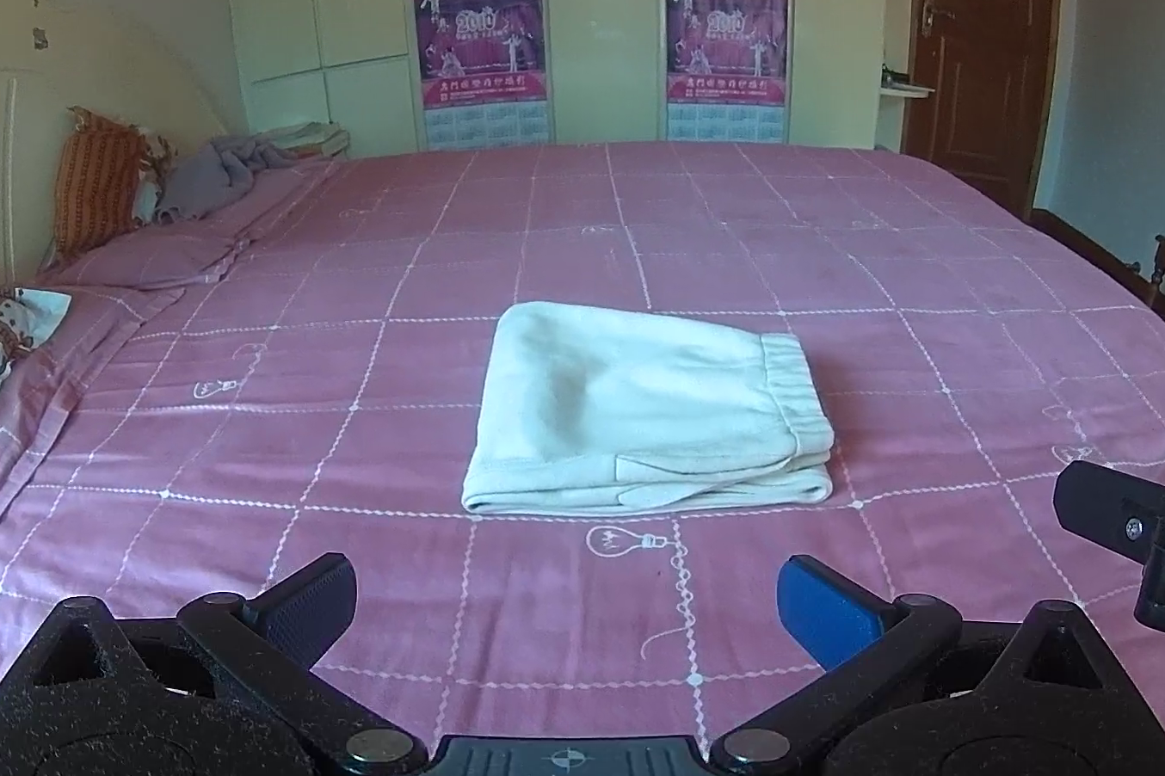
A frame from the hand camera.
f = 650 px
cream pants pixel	x=647, y=409
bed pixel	x=828, y=224
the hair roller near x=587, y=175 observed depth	Hair roller not visible
